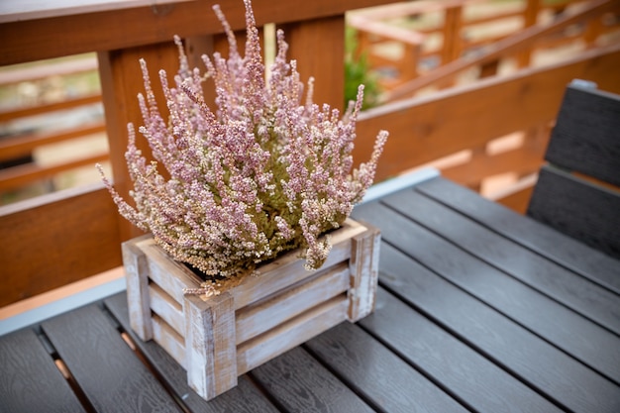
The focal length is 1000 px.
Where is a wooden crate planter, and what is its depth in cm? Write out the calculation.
Pixel: (248, 306)
Edges: (133, 326), (376, 280)
Apparent size = sqrt((376 - 133)^2 + (326 - 280)^2) = 247 px
Actual size ≈ 25.0 cm
Distance = focal length * actual size / apparent size = 1000 * 25.0 / 247 = 101.2 cm
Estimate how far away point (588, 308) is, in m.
1.124
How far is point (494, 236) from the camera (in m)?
1.275
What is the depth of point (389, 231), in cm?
128.0
